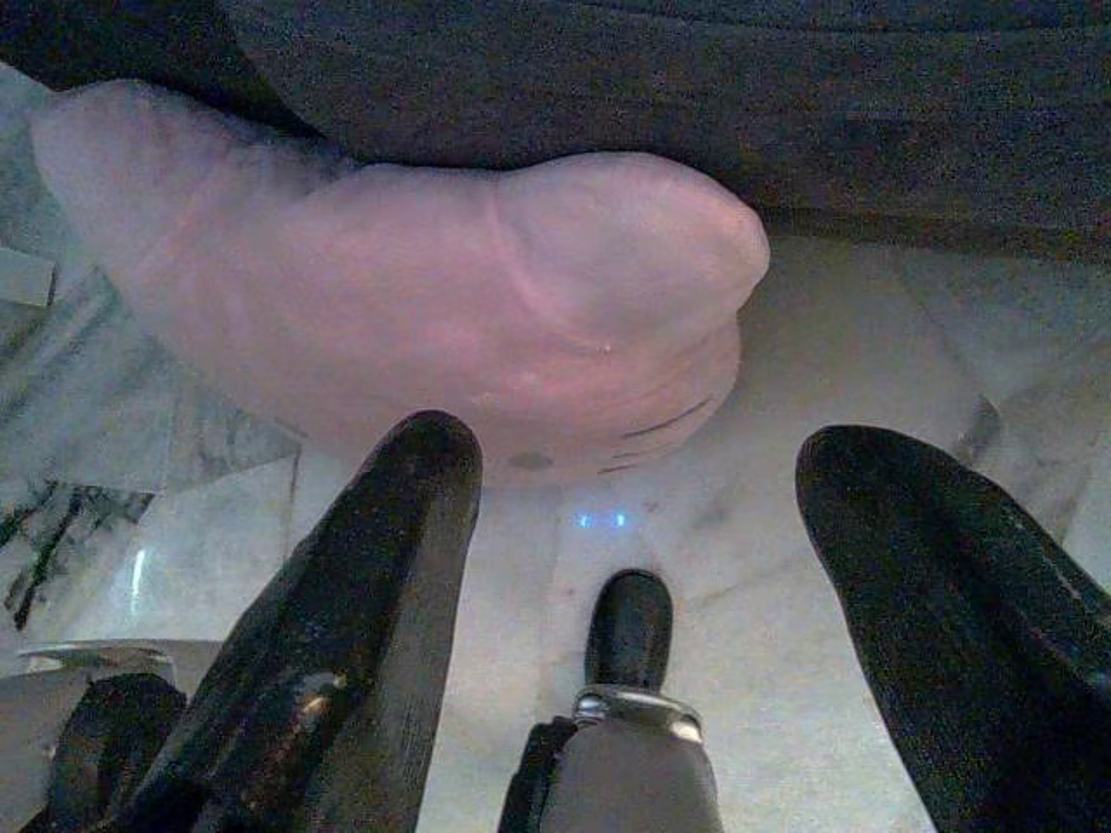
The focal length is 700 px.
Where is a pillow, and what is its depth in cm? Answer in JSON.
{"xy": [552, 302], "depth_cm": 35.2}
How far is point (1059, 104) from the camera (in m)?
0.258
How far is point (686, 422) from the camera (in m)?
0.491
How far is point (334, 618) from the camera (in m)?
0.059
